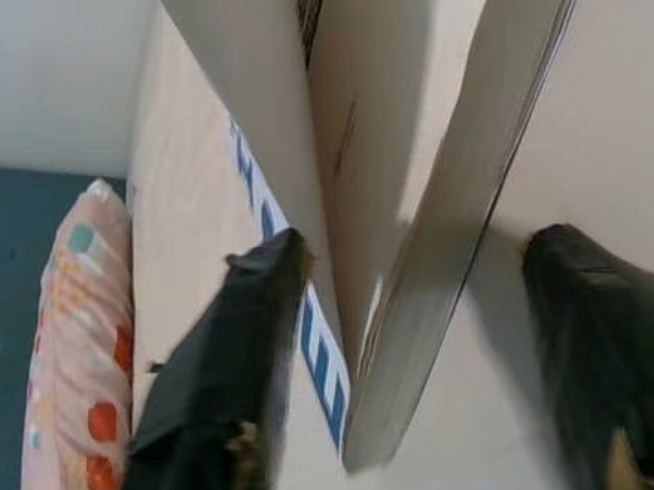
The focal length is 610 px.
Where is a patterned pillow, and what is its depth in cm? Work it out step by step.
Position in the image: (78, 429)
Edges: (31, 360), (132, 367)
Size in the image = √((132 − 31)² + (367 − 360)²) = 101 px
Real size ≈ 13.9 cm
Depth = focal length × real size ÷ size in the image = 610 × 13.9 ÷ 101 = 84.0 cm
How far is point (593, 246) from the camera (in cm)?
8.9
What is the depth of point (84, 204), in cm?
95.8
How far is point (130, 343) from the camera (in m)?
0.92
